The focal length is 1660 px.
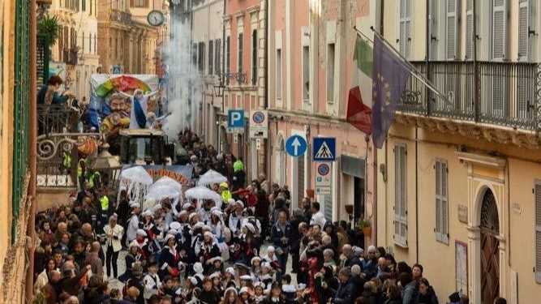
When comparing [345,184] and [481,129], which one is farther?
[345,184]

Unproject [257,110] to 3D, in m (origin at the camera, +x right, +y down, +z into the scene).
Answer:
(-0.36, -1.16, 46.44)

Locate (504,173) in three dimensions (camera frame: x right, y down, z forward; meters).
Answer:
(3.19, 0.29, 22.59)

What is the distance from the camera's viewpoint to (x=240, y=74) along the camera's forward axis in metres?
56.5

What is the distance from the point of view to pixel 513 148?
874 inches

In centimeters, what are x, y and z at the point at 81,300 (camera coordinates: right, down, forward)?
(-261, 205, 2291)

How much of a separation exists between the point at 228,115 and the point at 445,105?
91.5 feet

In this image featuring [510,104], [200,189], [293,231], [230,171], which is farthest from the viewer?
[230,171]

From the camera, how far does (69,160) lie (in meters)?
32.3

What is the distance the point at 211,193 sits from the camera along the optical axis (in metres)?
38.5

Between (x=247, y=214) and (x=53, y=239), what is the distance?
1031 centimetres

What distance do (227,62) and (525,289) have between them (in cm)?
4084

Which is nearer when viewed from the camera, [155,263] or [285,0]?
[155,263]

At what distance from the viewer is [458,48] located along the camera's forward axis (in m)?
25.4

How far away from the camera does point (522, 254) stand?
71.3ft

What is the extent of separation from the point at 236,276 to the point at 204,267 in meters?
2.85

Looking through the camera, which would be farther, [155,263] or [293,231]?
[293,231]

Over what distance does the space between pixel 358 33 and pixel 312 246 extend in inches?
150

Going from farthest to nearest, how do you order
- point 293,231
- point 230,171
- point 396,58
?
point 230,171
point 293,231
point 396,58

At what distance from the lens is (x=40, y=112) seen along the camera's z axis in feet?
92.4

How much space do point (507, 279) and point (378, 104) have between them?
17.6 feet

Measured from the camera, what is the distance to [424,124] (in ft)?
86.4

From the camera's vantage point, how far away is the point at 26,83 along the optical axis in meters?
15.9
